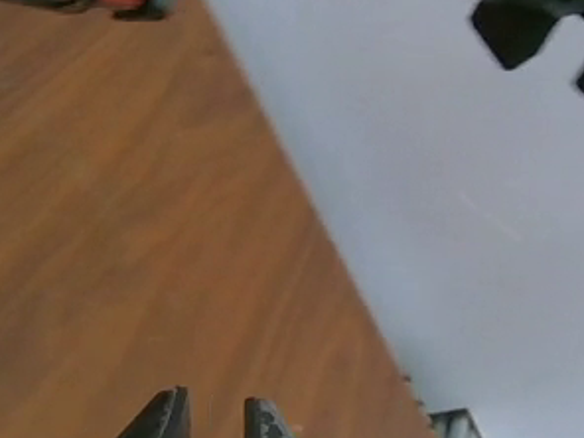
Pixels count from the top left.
How much more distant from the viewpoint is point column 219, row 391 than point column 34, row 304 (centimetres)? 9.1 centimetres
I want to know how far point column 194, row 56 is from the camera. I need it in centimetres. 46.3 centimetres
How far off is point column 415, row 198 from whoever took this picture (centimetres)? 58.8 centimetres
Is point column 85, row 401 more remote from the camera than point column 263, row 296? Nope
Distance of point column 85, row 401 relative to point column 75, row 24 (centimetres)? 18.2 centimetres
